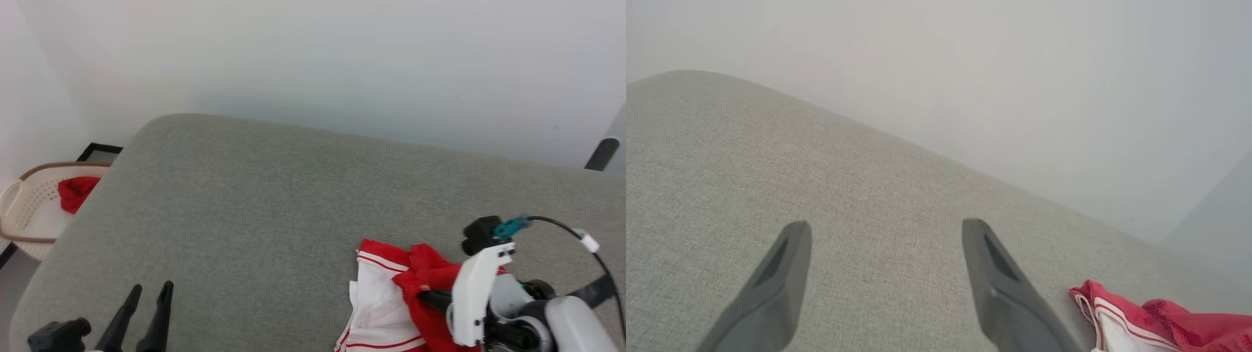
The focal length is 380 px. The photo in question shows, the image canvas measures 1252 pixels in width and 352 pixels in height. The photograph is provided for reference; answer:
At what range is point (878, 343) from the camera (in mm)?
243

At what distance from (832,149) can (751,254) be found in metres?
0.15

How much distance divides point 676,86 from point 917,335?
1.198 ft

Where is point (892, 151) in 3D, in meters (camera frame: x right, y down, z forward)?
(-0.052, -0.028, 0.418)

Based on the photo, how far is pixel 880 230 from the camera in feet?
1.03

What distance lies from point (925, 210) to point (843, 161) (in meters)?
0.09

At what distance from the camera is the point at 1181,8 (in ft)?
1.66

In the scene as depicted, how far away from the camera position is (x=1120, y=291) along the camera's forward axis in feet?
1.23

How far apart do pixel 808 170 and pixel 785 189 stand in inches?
1.38

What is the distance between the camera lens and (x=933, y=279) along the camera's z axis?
0.30 m

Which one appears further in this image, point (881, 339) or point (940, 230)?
point (940, 230)

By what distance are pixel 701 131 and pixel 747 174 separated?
7.8 centimetres

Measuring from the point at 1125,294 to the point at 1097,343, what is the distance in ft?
0.26

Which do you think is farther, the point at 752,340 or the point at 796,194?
the point at 796,194

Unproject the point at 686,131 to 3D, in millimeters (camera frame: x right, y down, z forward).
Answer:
(-233, -41, 325)

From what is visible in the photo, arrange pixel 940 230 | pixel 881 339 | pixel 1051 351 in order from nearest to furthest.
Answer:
pixel 1051 351
pixel 881 339
pixel 940 230

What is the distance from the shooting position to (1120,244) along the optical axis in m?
0.45

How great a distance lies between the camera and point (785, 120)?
395 mm

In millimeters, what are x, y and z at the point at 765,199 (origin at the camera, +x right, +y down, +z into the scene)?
(-140, 19, 293)

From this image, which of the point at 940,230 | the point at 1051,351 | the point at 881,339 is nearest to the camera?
the point at 1051,351

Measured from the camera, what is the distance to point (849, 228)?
0.30 metres

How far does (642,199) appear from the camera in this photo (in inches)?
9.82
